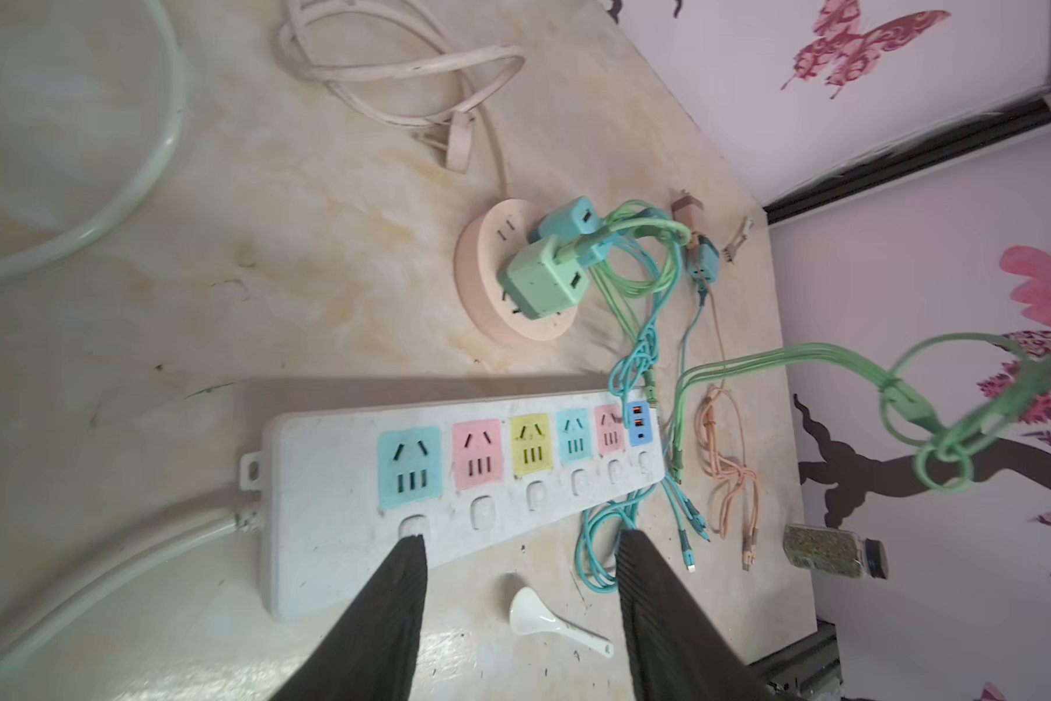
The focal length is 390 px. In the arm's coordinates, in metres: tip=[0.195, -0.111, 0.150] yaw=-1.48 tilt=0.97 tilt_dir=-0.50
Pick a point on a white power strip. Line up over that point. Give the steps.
White power strip: pixel (464, 473)
Where the gripper would land: (358, 511)
Error right in the picture: about 0.056 m
Error up in the picture: about 0.014 m
Picture right, in the arm's axes = (cos(yaw), sin(yaw)) = (cos(-1.48), sin(-1.48)) = (0.091, -0.996)
Picture up, in the arm's axes = (-sin(yaw), cos(yaw)) = (0.996, 0.091)
Move = error right * picture right + error up * picture up = 0.056 * (0.091, -0.996) + 0.014 * (0.996, 0.091) = (0.019, -0.055) m
Goal = tip + move = (0.195, -0.111) + (0.019, -0.055) = (0.214, -0.166) m
Distance to move = sqrt(0.019^2 + (-0.055)^2) = 0.058 m
Lined up to begin with (within 0.02 m)? 0.058 >= 0.02, so no
